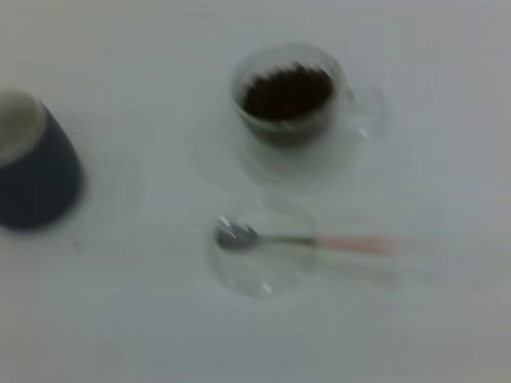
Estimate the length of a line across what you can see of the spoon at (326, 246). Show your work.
Physical size ≈ 13.2 cm
Opposite edges: (214, 232), (389, 254)
Size in the image = √((389 - 214)² + (254 - 232)²) = 176 px
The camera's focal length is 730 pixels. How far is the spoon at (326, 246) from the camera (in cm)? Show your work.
Depth = focal length · physical size / size in the image = 730 · 13.2 / 176 = 54.8 cm
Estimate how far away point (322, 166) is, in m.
0.586
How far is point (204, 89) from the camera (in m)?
0.649
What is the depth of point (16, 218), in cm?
58.4
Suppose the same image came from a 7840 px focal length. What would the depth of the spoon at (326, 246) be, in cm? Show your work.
Depth = focal length · physical size / size in the image = 7840 · 13.2 / 176 = 588.0 cm
